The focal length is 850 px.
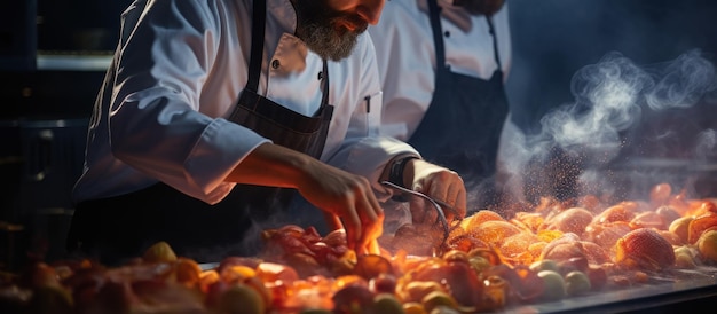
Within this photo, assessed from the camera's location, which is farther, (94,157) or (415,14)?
(415,14)

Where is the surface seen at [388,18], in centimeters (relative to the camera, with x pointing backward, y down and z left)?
(-390, -64, -14)

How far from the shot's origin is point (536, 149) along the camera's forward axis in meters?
3.65

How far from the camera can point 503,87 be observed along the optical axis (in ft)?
14.1

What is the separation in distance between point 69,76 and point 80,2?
3.18ft

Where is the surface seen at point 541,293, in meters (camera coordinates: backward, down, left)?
(-1.72, 0.28, -0.37)

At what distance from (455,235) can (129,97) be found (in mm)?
889

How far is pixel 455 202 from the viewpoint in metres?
2.41

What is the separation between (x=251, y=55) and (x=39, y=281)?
3.56 ft

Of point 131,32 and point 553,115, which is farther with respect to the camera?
point 553,115

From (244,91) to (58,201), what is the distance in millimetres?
2378

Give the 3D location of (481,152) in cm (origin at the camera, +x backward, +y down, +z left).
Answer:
(-414, -2, -60)

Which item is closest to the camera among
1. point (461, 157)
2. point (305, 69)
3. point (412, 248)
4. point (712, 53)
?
point (412, 248)

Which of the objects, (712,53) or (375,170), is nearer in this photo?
(375,170)

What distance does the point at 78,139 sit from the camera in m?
4.50

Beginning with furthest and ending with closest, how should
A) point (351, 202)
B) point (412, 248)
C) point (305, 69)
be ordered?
point (305, 69), point (412, 248), point (351, 202)

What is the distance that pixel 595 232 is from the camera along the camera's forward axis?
7.66 ft

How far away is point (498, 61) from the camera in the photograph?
14.0ft

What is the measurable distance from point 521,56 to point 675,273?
3164 millimetres

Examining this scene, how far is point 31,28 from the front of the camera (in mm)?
4672

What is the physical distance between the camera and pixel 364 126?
284cm

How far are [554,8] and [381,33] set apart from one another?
1.50 metres

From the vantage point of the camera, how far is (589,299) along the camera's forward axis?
172 cm
